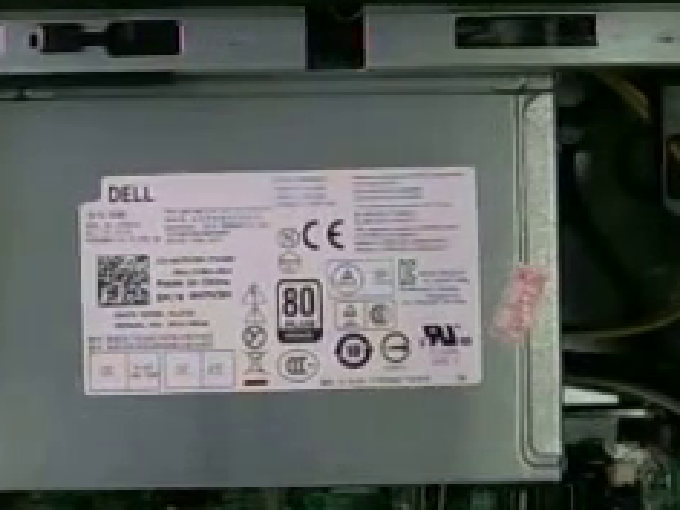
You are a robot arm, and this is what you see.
How long is the white label at pixel [226, 280]? Measure in centimeters. Tell me briefly.
Probably 7.7 cm.
Determine the physical width of the white label at pixel [226, 280]. Measure in centimeters. Tell me briefly.
Approximately 4.2 cm.
What's the distance from my viewpoint to the white label at pixel [226, 280]? Measure in centimeters. Tell me briefly.
I'd estimate 22.2 cm.
